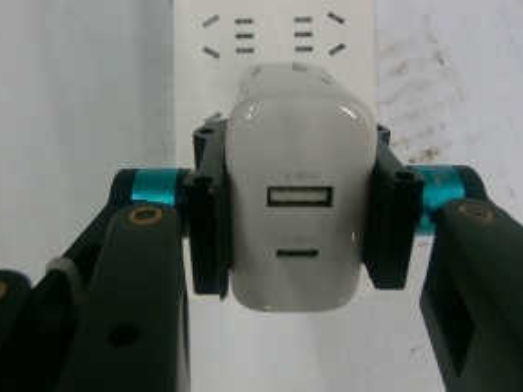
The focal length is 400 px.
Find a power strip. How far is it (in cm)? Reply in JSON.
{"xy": [266, 8], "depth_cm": 16.9}
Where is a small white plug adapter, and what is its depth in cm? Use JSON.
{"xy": [300, 147], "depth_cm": 6.7}
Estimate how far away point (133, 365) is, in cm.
4.1
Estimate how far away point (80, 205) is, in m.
0.197
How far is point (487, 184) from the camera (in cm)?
19.7
